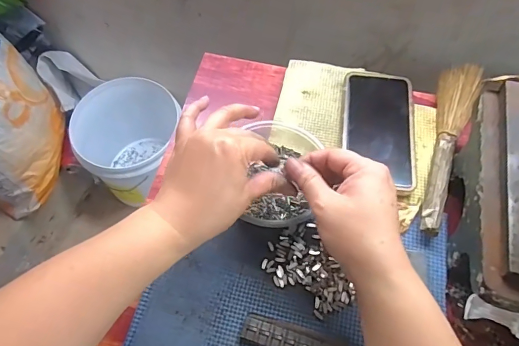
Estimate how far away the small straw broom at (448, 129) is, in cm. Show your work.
Opposite edges: (470, 63), (420, 229)
True size ≈ 18.6 cm
Apparent size = √((470 - 420)² + (229 - 63)²) = 173 px
Focal length ≈ 400 px
Depth = focal length × true size / apparent size = 400 × 18.6 / 173 = 43.0 cm
